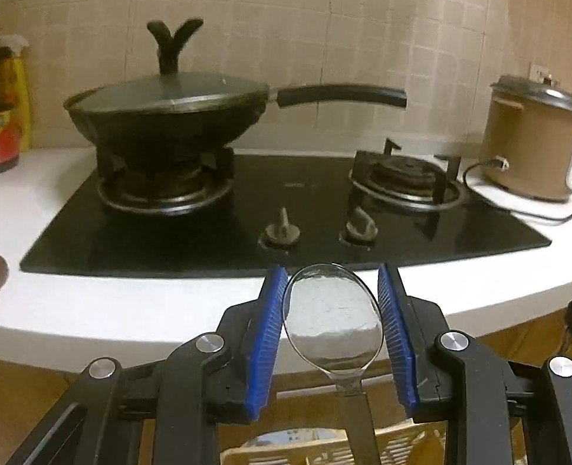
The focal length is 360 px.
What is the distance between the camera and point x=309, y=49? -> ~741mm
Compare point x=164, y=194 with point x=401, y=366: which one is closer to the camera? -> Point x=401, y=366
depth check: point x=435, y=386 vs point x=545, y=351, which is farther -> Point x=545, y=351
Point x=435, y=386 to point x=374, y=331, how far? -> ~37mm
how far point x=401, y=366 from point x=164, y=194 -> ~470mm
